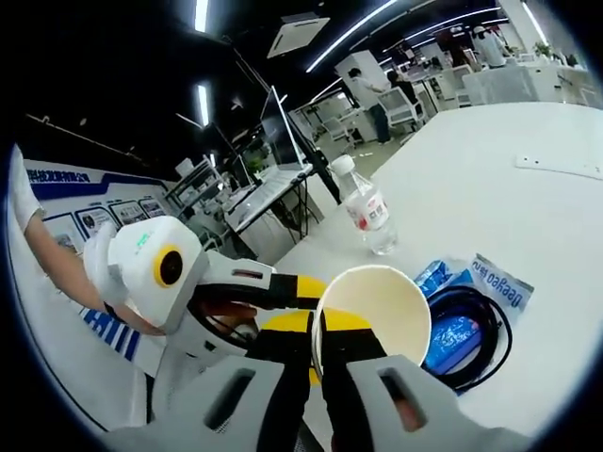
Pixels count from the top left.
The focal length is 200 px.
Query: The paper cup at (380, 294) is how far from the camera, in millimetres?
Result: Close to 110 mm.
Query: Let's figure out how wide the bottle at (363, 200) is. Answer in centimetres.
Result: My estimate is 5.5 cm.
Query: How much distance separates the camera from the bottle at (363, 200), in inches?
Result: Roughly 10.7 in from the viewpoint.
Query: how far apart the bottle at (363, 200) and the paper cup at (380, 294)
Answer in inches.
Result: They're about 7.1 in apart.
